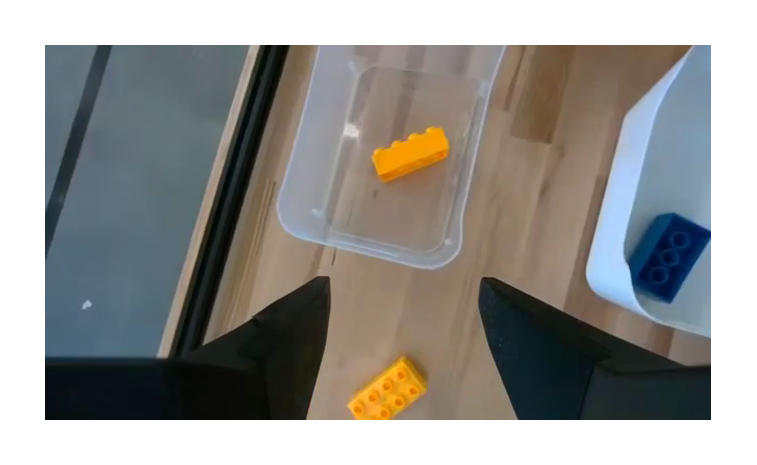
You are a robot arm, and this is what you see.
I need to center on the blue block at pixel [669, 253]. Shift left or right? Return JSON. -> {"estimate": "right"}
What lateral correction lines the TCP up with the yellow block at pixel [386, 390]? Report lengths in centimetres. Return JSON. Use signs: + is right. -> {"right_cm": -0.5}
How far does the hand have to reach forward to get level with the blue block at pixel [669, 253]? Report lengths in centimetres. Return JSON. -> {"estimate_cm": 14.8}
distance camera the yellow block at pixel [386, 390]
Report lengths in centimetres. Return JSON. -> {"estimate_cm": 29.0}
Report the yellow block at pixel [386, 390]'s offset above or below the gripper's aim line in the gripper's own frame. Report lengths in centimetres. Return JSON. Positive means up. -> {"up_cm": -16.9}
